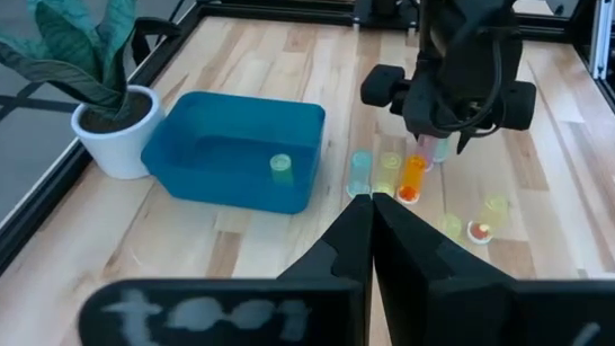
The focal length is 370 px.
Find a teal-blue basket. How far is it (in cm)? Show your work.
Location: (220, 136)
Endpoints: (224, 203), (238, 96)
Size in the image = √((238 - 224)² + (203 - 96)²) = 108 px
True size ≈ 13.4 cm
Depth = focal length × true size / size in the image = 370 × 13.4 / 108 = 45.9 cm
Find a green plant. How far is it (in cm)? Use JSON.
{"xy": [54, 62], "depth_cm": 30.4}
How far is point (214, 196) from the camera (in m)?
0.406
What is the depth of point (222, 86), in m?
0.575
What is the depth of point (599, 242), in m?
0.398
